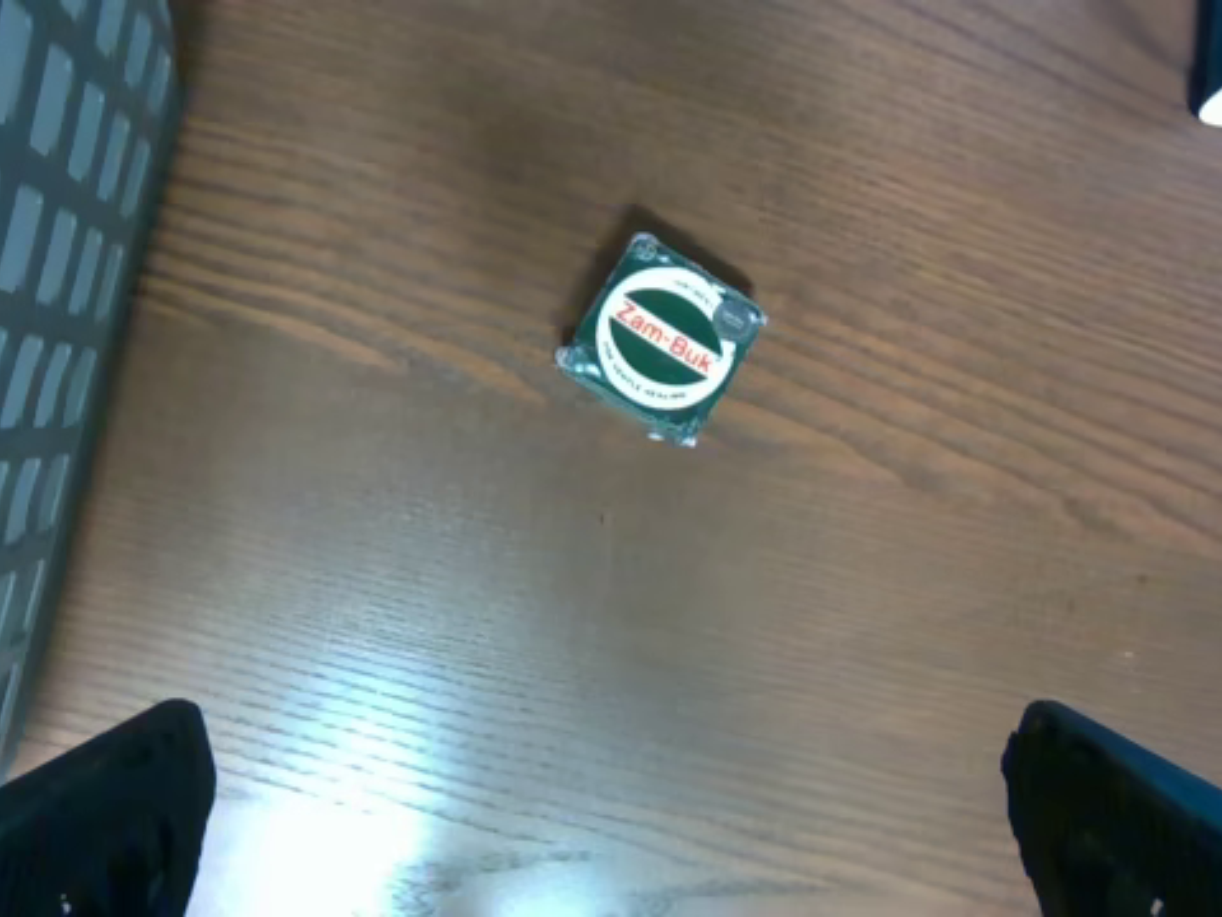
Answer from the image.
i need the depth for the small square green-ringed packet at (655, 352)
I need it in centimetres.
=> I'd estimate 32.4 cm.
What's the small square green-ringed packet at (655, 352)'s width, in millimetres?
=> Looks like 61 mm.
